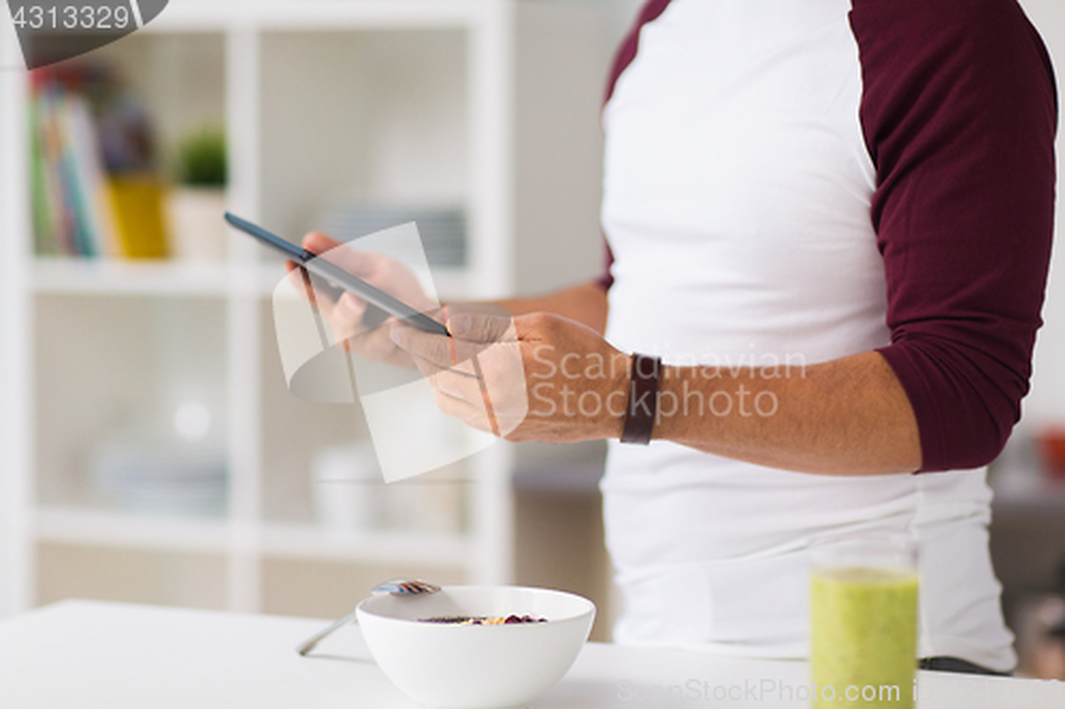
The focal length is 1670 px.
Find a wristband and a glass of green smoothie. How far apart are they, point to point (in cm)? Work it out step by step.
Wristband: at (642, 399), depth: about 120.3 cm
Glass of green smoothie: at (863, 622), depth: about 105.8 cm
Offset across the image: about 19.0 cm
Depth offset = 120.3 - 105.8 = 14.5 cm
Straight-line distance = sqrt(offset across the image^2 + depth offset^2) = sqrt(19.0^2 + 14.5^2) = 23.9 cm
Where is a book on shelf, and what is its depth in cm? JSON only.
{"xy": [92, 169], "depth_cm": 261.8}
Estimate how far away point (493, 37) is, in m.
2.352
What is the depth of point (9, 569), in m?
2.736
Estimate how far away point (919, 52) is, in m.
1.285
